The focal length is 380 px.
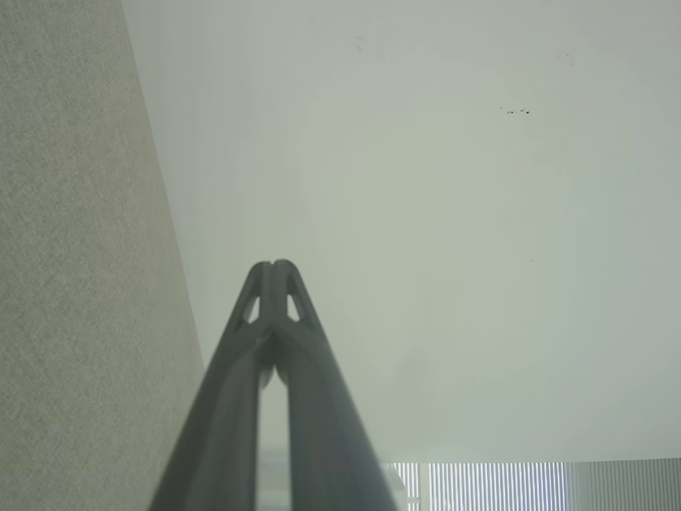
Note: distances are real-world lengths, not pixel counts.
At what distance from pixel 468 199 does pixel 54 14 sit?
2.097 feet

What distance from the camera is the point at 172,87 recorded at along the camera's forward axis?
52.1cm

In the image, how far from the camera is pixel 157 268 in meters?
0.336

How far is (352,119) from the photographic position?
22.95 inches

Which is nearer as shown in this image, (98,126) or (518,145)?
(98,126)

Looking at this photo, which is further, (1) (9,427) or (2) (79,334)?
(2) (79,334)

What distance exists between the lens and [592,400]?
0.979 meters

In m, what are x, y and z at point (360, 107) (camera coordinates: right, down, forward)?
(0.029, -0.227, 0.572)

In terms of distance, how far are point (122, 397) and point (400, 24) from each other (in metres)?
0.550

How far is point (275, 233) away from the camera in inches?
27.51

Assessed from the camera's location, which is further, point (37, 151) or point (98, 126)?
point (98, 126)

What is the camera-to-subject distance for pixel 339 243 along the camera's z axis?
0.724 metres

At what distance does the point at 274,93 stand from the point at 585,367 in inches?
36.93

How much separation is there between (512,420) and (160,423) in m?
0.886

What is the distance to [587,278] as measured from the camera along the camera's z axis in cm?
81.4

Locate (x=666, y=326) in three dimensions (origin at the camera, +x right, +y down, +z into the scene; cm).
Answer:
(74.1, 16.1, 92.2)

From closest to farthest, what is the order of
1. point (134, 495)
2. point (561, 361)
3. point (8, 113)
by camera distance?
1. point (8, 113)
2. point (134, 495)
3. point (561, 361)

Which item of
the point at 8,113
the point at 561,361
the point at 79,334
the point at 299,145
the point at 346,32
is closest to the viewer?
the point at 8,113

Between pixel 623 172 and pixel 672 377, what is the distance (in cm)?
61.5

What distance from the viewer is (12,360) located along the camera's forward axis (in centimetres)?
16.2

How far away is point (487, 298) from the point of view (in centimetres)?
83.3

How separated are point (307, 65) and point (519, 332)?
0.697m

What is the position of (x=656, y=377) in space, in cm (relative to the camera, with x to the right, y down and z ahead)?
(78.2, 30.1, 100.2)
